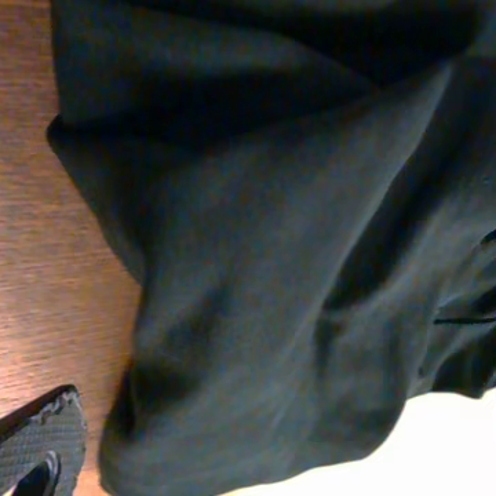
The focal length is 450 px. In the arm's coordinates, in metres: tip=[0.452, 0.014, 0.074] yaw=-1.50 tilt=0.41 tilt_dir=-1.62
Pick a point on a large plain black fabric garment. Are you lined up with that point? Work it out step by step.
Large plain black fabric garment: pixel (407, 188)
Spot straight below the gripper: (220, 273)
Error right in the picture: about 0.085 m
Error up in the picture: about 0.009 m
Picture right, in the arm's axes = (cos(yaw), sin(yaw)) = (cos(-1.50), sin(-1.50)) = (0.071, -0.997)
Picture up, in the arm's axes = (-sin(yaw), cos(yaw)) = (0.997, 0.071)
Move = error right * picture right + error up * picture up = 0.085 * (0.071, -0.997) + 0.009 * (0.997, 0.071) = (0.015, -0.084) m
New position = tip + move = (0.452, 0.014) + (0.015, -0.084) = (0.467, -0.070) m
Length of the move = sqrt(0.015^2 + (-0.084)^2) = 0.085 m
Lined up (within 0.02 m)? 0.085 >= 0.02, so no
